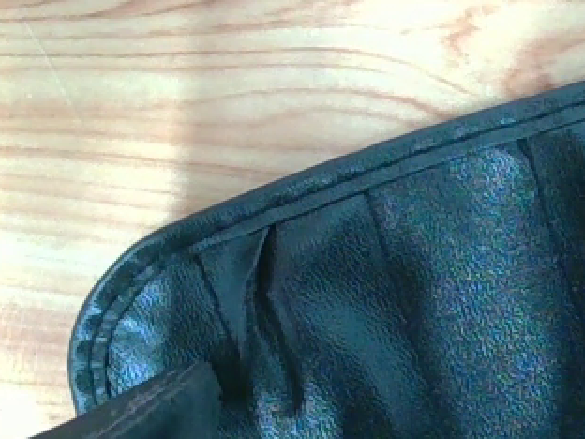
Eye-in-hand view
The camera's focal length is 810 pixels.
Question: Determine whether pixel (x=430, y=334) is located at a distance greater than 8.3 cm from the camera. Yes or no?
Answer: Yes

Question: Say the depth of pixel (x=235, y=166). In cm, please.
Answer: 15.4 cm

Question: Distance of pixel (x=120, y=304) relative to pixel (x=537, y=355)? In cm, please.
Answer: 7.6 cm

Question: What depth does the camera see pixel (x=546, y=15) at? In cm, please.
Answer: 14.2 cm

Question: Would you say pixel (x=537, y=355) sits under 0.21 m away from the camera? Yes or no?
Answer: Yes

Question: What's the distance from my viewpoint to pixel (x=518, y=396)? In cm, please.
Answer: 13.8 cm

